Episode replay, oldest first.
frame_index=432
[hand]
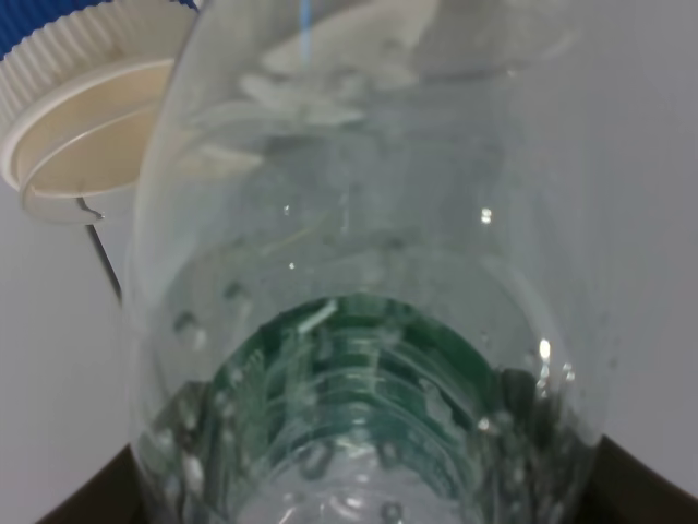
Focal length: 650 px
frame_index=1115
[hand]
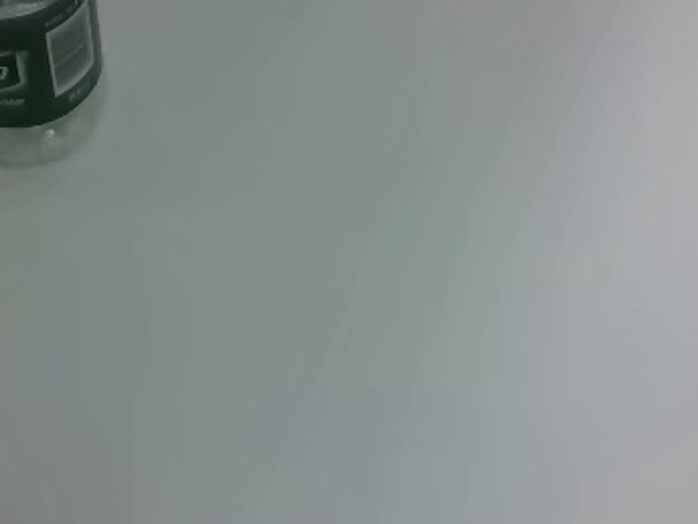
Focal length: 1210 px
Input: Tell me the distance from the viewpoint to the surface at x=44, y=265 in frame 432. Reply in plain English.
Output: The camera is separated from the surface at x=44, y=265 in frame 432 by 374 millimetres.
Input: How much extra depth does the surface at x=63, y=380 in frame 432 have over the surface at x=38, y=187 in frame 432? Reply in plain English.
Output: The camera's distance to the surface at x=63, y=380 in frame 432 is greater than its distance to the surface at x=38, y=187 in frame 432 by 160 millimetres.
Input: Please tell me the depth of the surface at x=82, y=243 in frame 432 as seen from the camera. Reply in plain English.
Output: The surface at x=82, y=243 in frame 432 appears at a camera distance of 375 millimetres.
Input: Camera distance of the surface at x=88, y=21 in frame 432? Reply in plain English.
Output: Seen from the camera, the surface at x=88, y=21 in frame 432 lies at a depth of 193 millimetres.
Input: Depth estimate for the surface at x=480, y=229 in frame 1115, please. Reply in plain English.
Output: Relative to the camera, the surface at x=480, y=229 in frame 1115 sits at a depth of 443 millimetres.
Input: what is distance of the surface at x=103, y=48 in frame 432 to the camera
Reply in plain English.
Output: Seen from the camera, the surface at x=103, y=48 in frame 432 lies at a depth of 191 millimetres.
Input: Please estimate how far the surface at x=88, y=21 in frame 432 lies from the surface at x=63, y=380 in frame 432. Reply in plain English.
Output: The Euclidean distance from the surface at x=88, y=21 in frame 432 to the surface at x=63, y=380 in frame 432 measures 233 millimetres.
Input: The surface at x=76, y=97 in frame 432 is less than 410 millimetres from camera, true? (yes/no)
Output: Yes
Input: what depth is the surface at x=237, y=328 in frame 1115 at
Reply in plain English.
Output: Relative to the camera, the surface at x=237, y=328 in frame 1115 sits at a depth of 408 millimetres.
